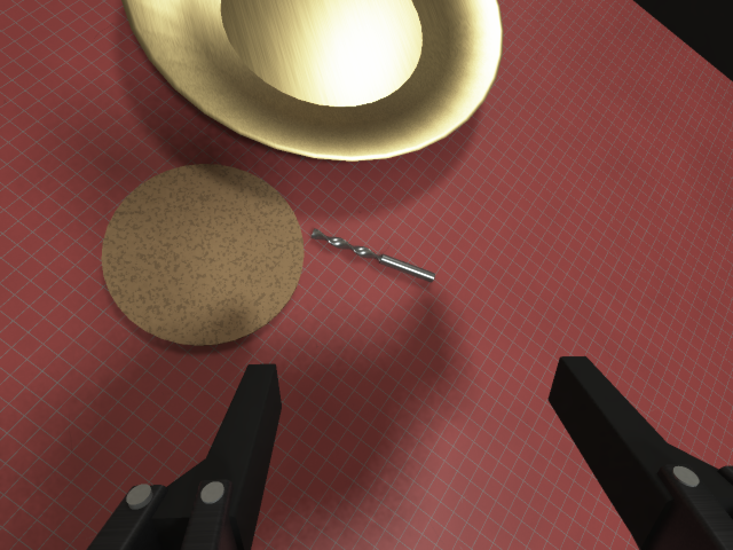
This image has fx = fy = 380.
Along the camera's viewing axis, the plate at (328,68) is 9.4 inches out.
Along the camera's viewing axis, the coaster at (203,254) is 7.7 inches out.
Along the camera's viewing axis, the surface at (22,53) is 8.0 inches out.
